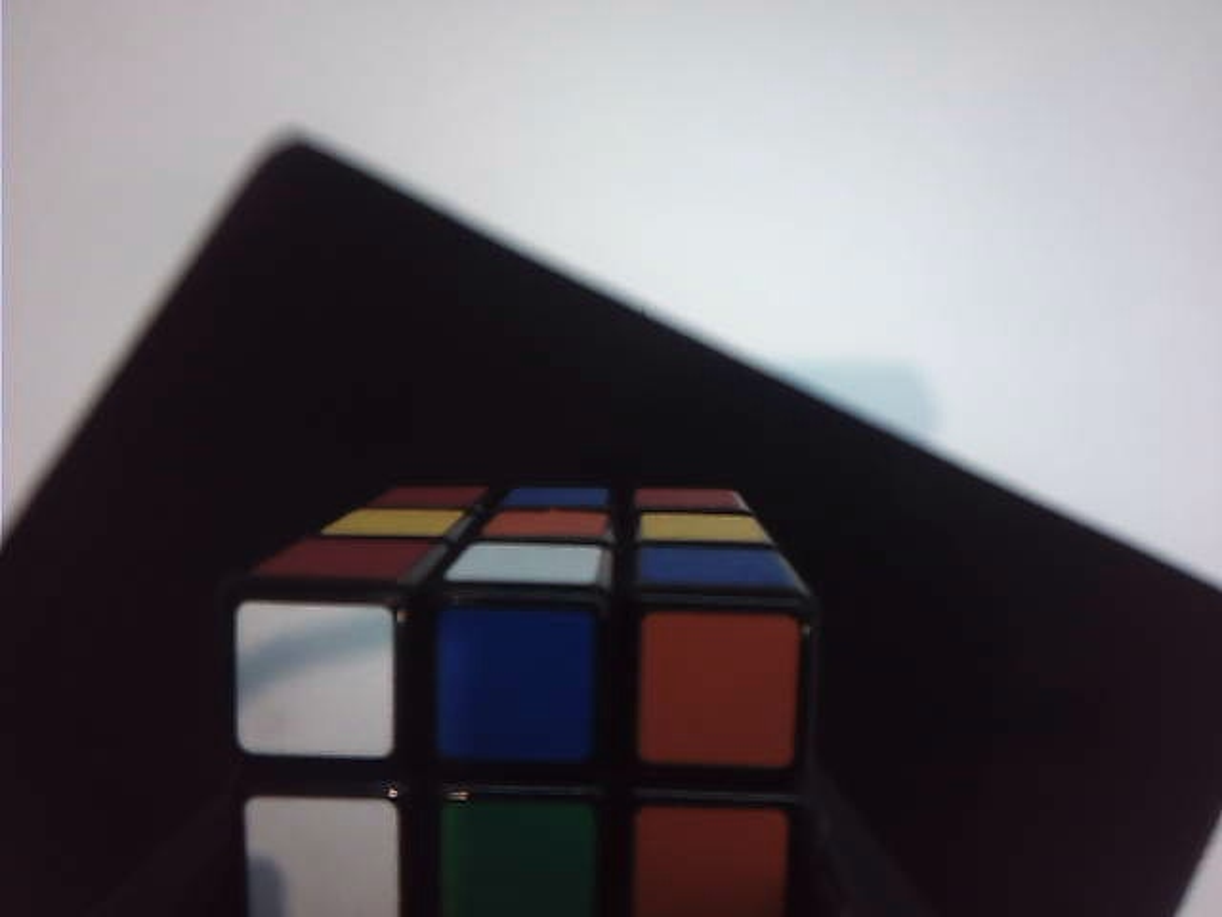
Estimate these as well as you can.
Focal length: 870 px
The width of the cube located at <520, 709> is 15 millimeters.
